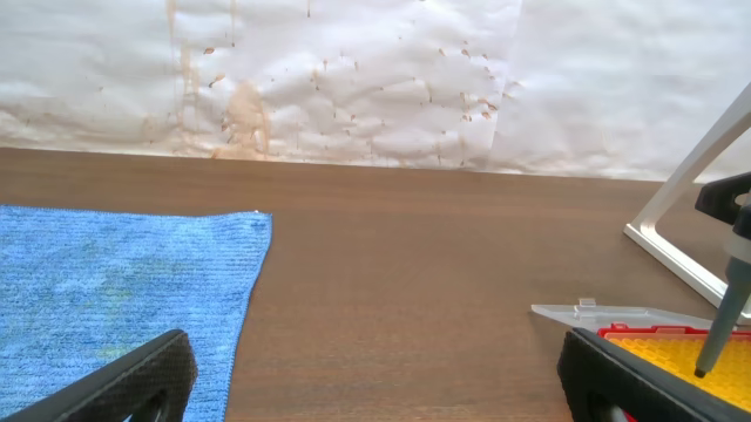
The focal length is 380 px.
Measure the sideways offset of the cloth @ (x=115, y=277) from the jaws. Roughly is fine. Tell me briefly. 0.25 m left or so.
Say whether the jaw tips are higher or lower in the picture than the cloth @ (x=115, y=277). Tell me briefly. In the picture, the jaw tips appear lower than the cloth @ (x=115, y=277).
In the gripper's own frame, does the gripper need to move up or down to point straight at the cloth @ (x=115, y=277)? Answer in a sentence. It's down in the gripper's frame.
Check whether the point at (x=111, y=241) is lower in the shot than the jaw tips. No.
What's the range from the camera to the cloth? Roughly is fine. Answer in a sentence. It's about 0.35 m away.
